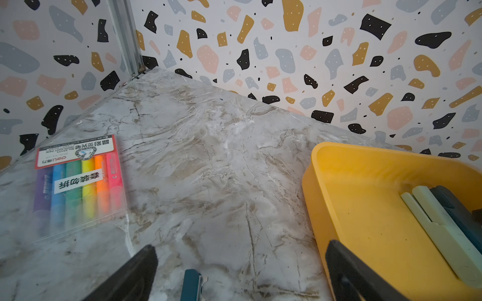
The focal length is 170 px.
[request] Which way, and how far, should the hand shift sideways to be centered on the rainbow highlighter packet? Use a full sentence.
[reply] The TCP must translate sideways to align with the rainbow highlighter packet, by 19.5cm to the left.
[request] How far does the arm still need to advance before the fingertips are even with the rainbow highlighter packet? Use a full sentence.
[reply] The rainbow highlighter packet lies ahead of the gripper tips, along the gripper axis, by 10.2cm.
